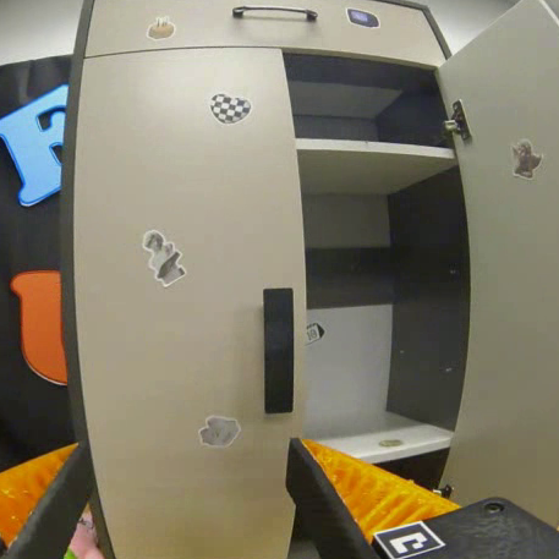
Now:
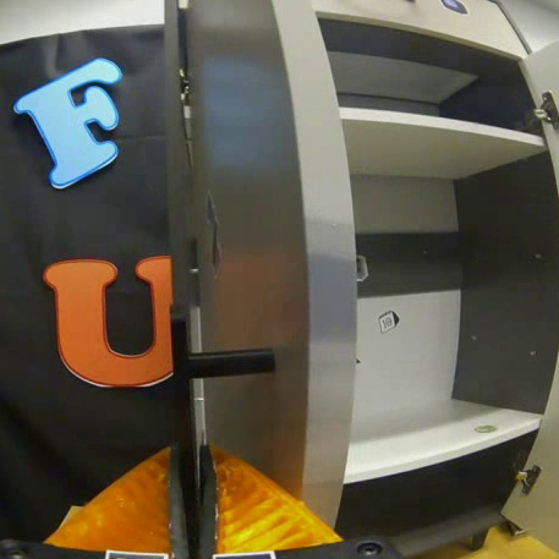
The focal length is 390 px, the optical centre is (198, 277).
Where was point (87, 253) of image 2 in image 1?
[48, 265]
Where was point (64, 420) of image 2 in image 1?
[28, 411]
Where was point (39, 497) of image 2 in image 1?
hidden
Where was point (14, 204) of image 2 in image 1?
out of view
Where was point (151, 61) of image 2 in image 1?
hidden
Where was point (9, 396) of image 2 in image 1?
out of view
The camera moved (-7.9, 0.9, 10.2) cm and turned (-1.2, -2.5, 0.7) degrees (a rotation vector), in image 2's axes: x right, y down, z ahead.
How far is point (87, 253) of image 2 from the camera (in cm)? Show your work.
In image 1: (48, 265)
Lens distortion: too large to triangulate
Estimated depth ≈ 74.9 cm
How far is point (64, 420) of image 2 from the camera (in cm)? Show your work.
In image 1: (28, 411)
Lens distortion: too large to triangulate
Estimated depth ≈ 74.0 cm
